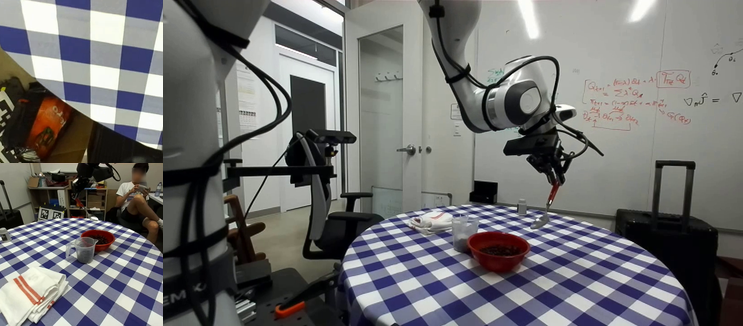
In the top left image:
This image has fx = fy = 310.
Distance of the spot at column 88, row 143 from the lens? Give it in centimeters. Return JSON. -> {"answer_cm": 149}
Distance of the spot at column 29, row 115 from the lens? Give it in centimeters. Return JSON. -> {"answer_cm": 168}
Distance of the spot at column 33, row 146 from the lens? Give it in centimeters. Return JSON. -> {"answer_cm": 158}
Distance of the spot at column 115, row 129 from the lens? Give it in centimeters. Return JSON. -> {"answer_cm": 54}
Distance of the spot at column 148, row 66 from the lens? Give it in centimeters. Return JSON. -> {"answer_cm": 41}
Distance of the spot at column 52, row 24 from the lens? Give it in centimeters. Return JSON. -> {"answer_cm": 41}
